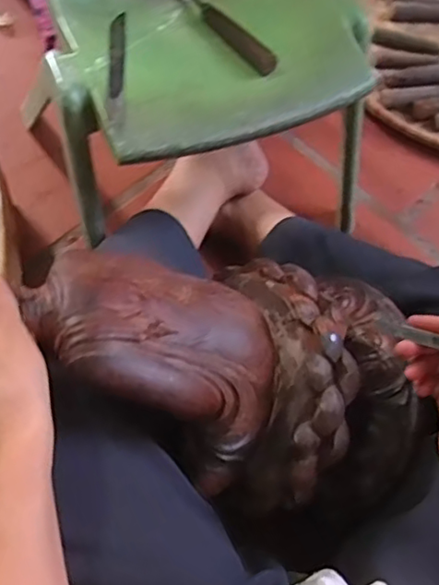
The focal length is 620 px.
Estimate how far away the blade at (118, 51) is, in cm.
60.1
